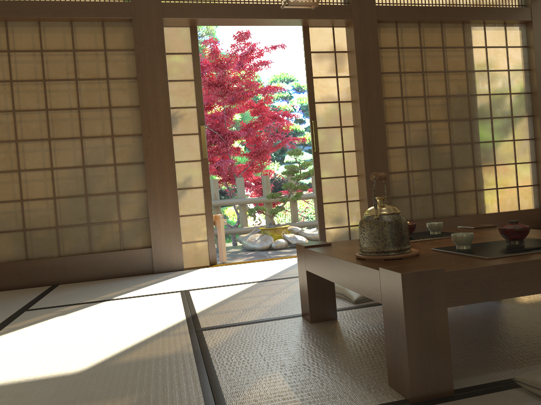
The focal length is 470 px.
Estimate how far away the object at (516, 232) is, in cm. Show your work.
Edge pixels: (498, 228), (530, 228)
True size ≈ 11.2 cm
Apparent size = 530 - 498 = 32 px
Distance from the camera = focal length × true size / apparent size = 470 × 11.2 / 32 = 164.5 cm
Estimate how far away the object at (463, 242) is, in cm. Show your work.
Edge pixels: (451, 236), (473, 236)
True size ≈ 7.9 cm
Apparent size = 473 - 451 = 22 px
Distance from the camera = focal length × true size / apparent size = 470 × 7.9 / 22 = 168.8 cm
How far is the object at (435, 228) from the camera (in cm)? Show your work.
Edge pixels: (426, 225), (443, 225)
True size ≈ 7.7 cm
Apparent size = 443 - 426 = 17 px
Distance from the camera = focal length × true size / apparent size = 470 × 7.7 / 17 = 212.9 cm
